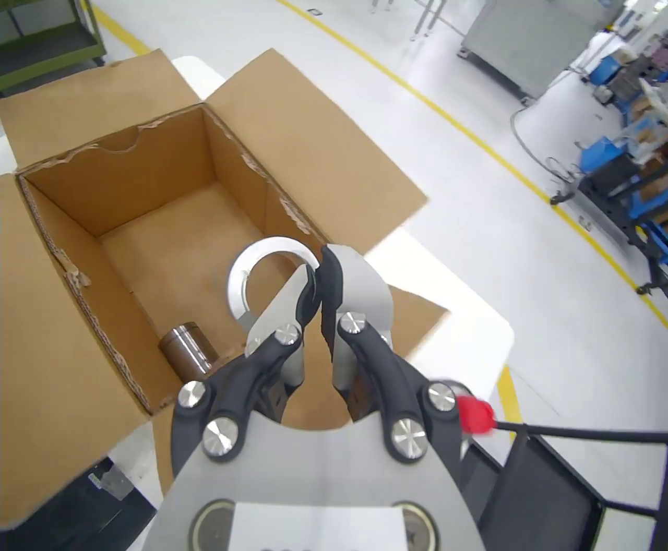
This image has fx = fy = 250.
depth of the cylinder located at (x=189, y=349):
31.4 centimetres
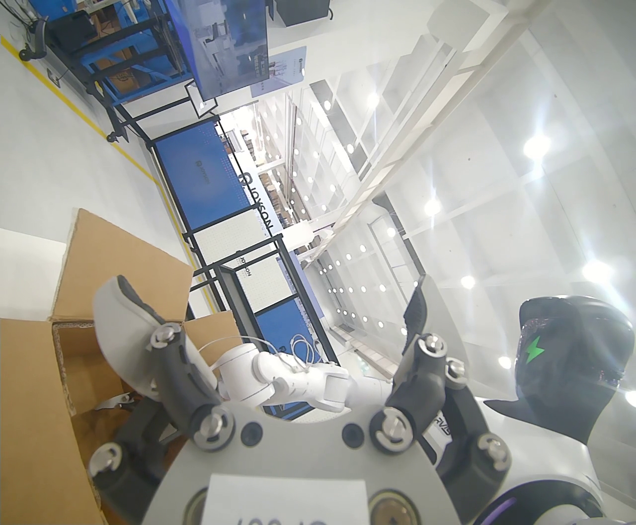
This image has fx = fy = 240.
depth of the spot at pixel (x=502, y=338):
412.3 centimetres
